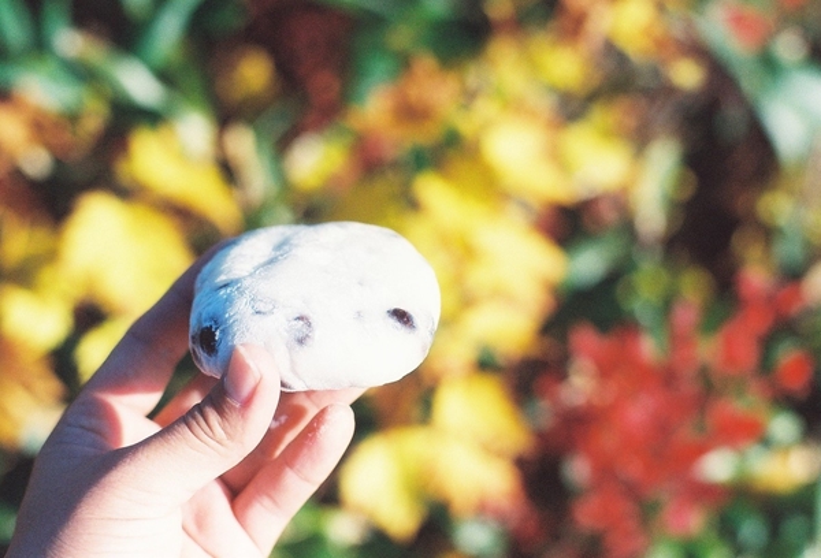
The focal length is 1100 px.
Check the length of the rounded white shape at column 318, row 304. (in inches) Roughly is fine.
3
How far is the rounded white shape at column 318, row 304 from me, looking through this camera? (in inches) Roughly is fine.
13
